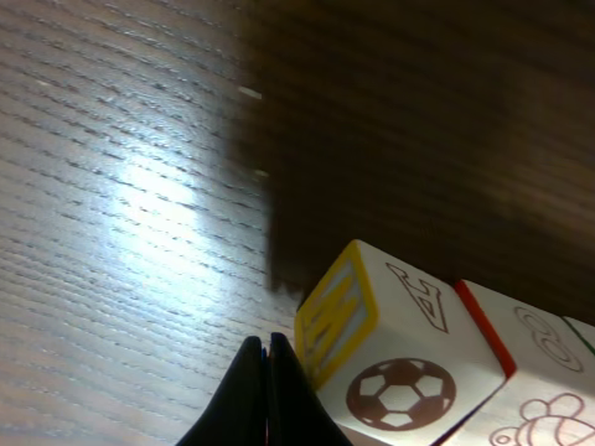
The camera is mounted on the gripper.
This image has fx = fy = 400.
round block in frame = No
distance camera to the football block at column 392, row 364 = 7.9 cm
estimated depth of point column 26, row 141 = 8.5 cm
